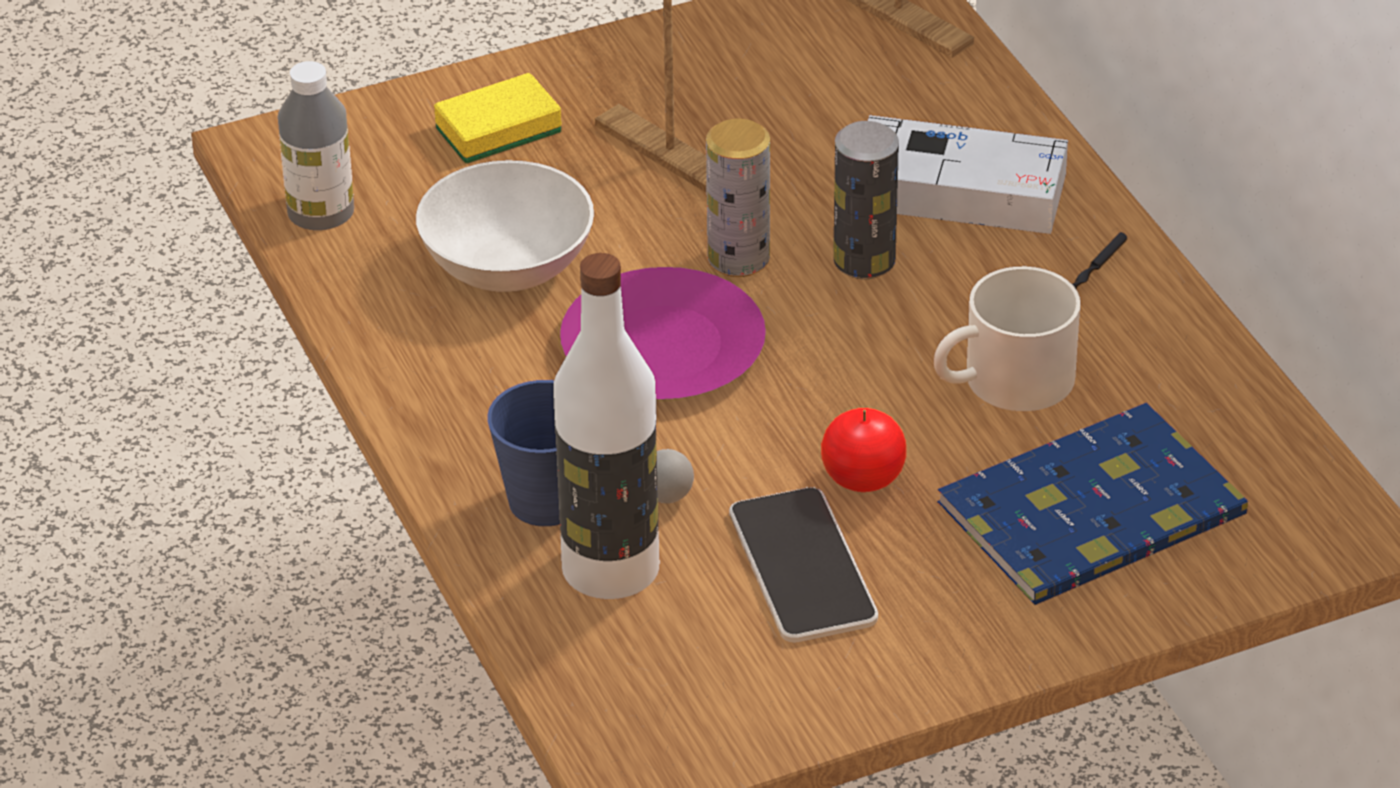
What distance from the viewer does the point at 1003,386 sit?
3220 millimetres

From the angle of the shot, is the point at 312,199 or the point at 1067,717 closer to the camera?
the point at 312,199

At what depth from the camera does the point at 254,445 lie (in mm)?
4176

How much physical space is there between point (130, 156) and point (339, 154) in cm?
122.7

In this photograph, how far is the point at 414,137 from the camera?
3520mm

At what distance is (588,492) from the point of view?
300.1 centimetres

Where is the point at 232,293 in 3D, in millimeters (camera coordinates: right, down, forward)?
(-514, -111, 4367)

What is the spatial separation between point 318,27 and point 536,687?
1895 mm

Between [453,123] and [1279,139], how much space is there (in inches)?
28.41

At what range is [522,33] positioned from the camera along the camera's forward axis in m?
4.73

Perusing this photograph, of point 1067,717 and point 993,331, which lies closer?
point 993,331

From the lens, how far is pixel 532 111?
3.50 meters

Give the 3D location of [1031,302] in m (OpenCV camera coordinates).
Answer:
(0.273, -0.075, 3.267)

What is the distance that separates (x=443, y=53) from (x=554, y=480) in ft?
5.53

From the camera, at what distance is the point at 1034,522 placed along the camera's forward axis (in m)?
3.11

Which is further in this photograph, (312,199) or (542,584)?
(312,199)

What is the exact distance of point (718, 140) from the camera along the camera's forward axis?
329.1cm
